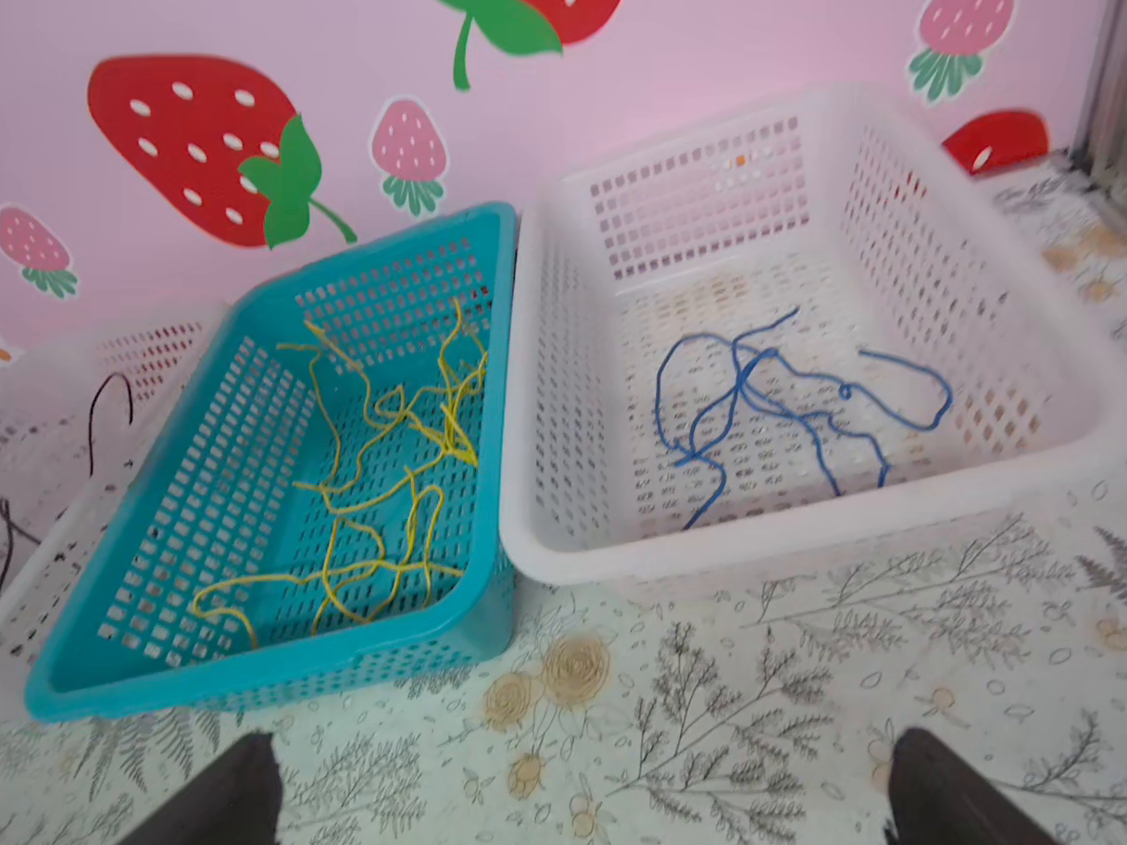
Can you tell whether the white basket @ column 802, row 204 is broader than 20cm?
yes
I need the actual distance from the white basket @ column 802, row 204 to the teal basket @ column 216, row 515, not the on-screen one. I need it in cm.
49.1cm
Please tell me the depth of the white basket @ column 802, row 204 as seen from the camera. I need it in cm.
49.2cm
